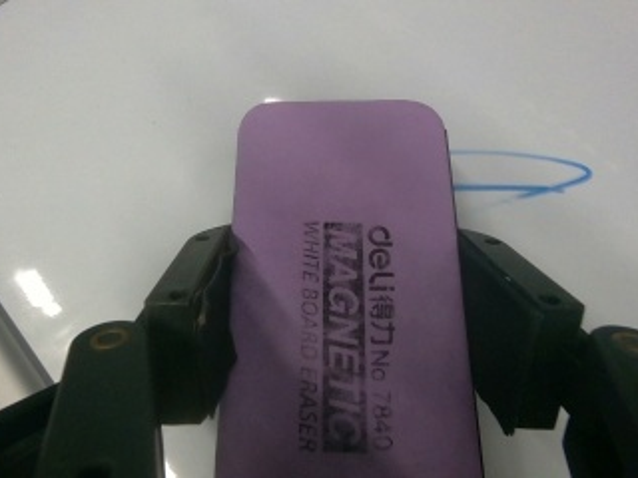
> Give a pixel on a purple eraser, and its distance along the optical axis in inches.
(345,277), 3 in
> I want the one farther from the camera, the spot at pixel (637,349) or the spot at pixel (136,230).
the spot at pixel (136,230)
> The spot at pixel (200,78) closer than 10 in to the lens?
yes
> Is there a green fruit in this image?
no
